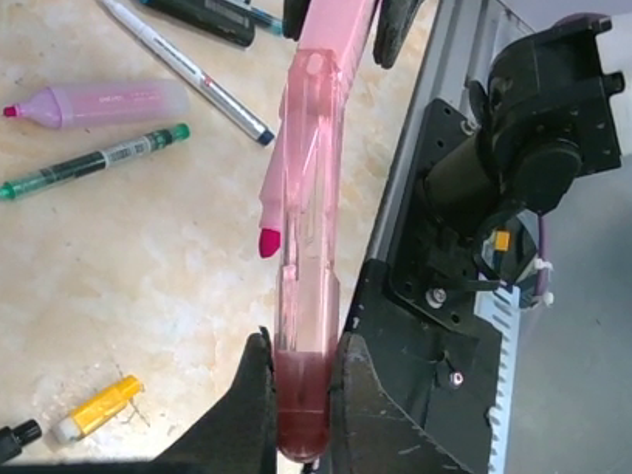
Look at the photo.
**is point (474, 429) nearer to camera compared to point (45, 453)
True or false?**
False.

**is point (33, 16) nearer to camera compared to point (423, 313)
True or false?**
True.

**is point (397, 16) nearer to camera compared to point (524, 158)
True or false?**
True.

